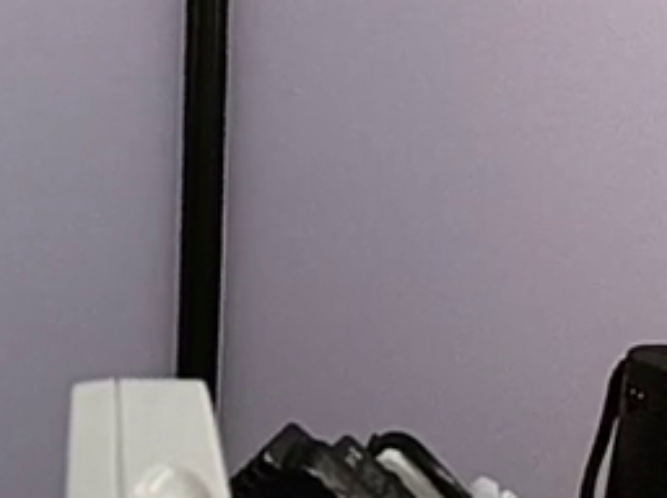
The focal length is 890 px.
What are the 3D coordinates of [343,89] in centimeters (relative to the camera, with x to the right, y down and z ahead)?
(1.2, -14.4, 80.4)

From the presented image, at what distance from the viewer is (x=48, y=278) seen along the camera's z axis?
711mm

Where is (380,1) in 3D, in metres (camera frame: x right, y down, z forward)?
(0.046, -0.220, 0.779)

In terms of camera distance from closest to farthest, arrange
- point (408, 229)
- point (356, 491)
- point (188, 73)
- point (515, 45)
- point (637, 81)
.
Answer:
point (356, 491) < point (637, 81) < point (515, 45) < point (408, 229) < point (188, 73)

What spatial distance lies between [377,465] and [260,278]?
2.164 ft

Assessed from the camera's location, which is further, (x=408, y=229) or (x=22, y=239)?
(x=408, y=229)

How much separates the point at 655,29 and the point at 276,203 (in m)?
0.39

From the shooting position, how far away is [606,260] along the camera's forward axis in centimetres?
69.5

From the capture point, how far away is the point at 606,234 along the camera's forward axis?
2.279 ft

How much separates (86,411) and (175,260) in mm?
788

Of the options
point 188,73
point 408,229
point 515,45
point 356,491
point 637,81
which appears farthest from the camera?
point 188,73

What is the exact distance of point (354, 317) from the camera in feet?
2.68

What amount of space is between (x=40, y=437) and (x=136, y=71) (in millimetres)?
340

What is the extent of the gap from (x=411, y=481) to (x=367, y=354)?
59.6 centimetres

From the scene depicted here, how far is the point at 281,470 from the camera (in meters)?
0.20

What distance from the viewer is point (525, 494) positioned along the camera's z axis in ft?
2.42

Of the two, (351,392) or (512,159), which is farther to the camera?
(351,392)

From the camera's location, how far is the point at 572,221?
27.87 inches

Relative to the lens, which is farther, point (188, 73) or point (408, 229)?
point (188, 73)

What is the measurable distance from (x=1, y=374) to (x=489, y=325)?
407 mm

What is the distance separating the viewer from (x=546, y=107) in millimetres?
711

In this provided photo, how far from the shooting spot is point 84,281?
2.464ft

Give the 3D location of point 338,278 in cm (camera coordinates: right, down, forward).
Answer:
(0.5, 2.7, 82.1)
